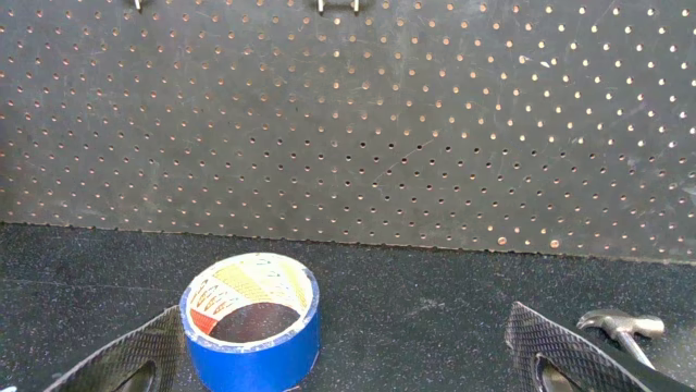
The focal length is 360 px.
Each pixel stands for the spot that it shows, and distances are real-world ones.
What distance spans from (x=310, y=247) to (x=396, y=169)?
0.380 feet

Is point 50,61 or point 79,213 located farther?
point 79,213

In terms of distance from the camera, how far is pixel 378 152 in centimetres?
32.5

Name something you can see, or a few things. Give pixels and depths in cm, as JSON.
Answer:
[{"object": "tape roll", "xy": [252, 320], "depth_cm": 28.2}]

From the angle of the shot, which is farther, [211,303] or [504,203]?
[504,203]

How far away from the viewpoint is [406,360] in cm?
25.4

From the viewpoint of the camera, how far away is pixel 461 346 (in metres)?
0.264

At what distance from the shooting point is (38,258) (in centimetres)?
33.9

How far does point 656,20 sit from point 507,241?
8.23 inches

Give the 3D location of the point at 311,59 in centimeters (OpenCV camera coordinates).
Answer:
(-2.9, -11.8, 29.9)

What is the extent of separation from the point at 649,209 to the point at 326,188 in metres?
0.300

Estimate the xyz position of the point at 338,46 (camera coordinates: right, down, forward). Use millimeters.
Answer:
(-6, -126, 294)

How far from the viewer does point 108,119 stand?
0.333 meters

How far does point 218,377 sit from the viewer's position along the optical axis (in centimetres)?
21.6

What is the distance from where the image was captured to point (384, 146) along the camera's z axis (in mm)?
322

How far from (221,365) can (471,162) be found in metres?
0.255

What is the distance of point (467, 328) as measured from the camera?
279mm

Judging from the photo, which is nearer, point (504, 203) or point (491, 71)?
point (491, 71)
